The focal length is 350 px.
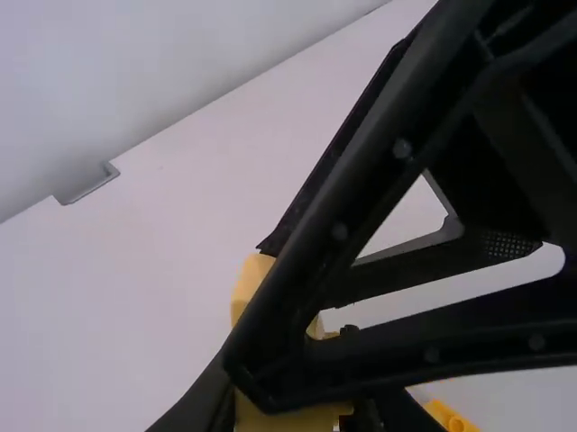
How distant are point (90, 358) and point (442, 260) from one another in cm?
26.4

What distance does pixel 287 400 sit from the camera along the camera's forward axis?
0.206ft

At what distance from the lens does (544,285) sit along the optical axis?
0.207 feet

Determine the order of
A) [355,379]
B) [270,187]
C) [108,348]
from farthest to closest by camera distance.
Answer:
[270,187] > [108,348] > [355,379]

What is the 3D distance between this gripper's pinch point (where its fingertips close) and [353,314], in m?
0.185

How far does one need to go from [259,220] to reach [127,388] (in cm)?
16.9

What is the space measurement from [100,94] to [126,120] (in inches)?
1.69

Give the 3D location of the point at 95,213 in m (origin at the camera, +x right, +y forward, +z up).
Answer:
(-0.201, 0.349, 0.006)

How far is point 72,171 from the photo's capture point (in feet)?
1.303

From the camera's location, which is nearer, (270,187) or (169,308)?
(169,308)

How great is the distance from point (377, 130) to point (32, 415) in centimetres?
30.0

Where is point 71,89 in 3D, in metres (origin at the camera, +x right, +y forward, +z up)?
(-0.229, 0.355, 0.133)

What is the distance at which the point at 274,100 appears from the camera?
18.30 inches

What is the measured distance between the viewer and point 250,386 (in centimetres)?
6.2

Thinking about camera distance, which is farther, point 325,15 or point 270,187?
point 325,15

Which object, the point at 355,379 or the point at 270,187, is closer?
the point at 355,379

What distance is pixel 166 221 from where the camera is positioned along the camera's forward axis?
1.109ft

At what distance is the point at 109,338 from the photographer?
0.265 metres

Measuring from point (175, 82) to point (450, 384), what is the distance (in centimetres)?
43.3

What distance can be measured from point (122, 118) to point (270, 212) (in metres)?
0.223

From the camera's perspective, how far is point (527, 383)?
0.767 feet

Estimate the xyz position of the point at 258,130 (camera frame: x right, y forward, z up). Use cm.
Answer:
(-4.6, 42.3, 10.6)

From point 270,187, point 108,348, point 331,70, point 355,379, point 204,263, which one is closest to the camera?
point 355,379

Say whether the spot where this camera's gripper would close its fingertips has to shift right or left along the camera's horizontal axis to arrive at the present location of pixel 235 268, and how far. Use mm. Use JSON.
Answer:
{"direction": "left", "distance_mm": 52}

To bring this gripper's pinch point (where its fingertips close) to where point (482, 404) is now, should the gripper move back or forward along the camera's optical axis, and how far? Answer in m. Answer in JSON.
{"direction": "forward", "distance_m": 0.132}

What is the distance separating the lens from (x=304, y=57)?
1.767 ft

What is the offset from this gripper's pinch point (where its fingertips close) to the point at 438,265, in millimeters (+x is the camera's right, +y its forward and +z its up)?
(41, 7, 21)
